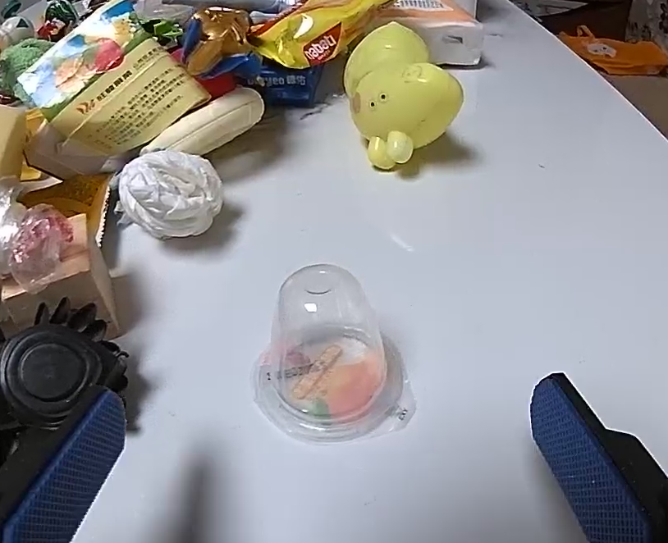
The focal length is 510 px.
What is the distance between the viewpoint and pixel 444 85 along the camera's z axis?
213 mm

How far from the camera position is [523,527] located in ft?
0.397

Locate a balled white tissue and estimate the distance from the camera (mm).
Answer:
(172,194), 183 mm

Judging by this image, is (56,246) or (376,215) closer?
(56,246)

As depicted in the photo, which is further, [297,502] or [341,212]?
[341,212]

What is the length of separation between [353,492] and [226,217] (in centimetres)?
13.8

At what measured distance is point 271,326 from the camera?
0.588 feet

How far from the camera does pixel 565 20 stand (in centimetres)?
151.6

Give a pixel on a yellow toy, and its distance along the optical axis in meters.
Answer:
(402, 88), 0.217 meters

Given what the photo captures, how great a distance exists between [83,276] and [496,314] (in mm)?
145

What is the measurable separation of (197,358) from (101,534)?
0.229 feet

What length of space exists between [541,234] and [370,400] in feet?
0.379

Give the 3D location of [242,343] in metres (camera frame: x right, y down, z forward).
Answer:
(-0.032, 0.025, 0.173)

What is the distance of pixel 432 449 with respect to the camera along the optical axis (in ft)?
0.466

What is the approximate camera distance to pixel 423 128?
8.85 inches

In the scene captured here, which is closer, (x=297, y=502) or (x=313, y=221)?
(x=297, y=502)

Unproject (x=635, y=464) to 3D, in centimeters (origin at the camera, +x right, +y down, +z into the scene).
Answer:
(5.4, 3.5, 7.4)

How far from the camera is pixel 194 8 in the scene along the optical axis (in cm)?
31.8

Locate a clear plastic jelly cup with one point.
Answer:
(328,360)

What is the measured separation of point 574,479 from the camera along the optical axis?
89mm

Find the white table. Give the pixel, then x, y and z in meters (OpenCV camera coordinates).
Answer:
[570, 252], at (0.102, -0.007, 0.201)
